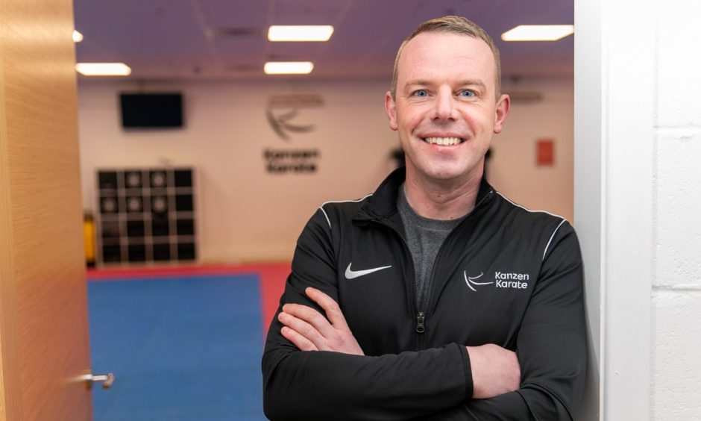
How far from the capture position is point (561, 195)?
37.1 feet

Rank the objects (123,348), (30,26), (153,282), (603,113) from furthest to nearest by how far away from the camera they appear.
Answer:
(153,282) → (123,348) → (30,26) → (603,113)

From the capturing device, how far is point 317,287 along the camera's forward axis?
5.10 feet

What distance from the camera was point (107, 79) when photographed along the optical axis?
33.5 feet

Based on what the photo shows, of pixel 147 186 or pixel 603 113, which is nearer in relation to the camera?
pixel 603 113

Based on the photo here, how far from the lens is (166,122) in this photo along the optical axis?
10.3m

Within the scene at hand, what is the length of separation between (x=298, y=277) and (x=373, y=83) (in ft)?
31.6

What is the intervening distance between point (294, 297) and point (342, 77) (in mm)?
9386

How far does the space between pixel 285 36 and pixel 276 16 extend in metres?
0.93

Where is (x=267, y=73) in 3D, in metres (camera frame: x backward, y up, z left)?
(-9.83, 2.23, 1.35)

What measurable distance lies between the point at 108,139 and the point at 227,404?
7.59m

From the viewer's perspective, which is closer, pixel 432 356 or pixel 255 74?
pixel 432 356

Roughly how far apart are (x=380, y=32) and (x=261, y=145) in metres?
4.37

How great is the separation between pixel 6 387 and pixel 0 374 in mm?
46

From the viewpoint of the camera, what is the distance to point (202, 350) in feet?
17.6

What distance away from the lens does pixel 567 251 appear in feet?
4.78

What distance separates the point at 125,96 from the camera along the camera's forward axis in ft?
33.6

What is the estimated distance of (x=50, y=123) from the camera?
68.1 inches

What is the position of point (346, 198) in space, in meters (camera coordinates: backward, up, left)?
(-11.08, 0.23, 0.08)

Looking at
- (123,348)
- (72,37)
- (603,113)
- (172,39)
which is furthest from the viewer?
(172,39)

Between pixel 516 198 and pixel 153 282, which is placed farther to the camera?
pixel 516 198

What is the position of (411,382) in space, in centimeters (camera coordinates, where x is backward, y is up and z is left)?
(-132, -37, -13)

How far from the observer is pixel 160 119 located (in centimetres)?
1033
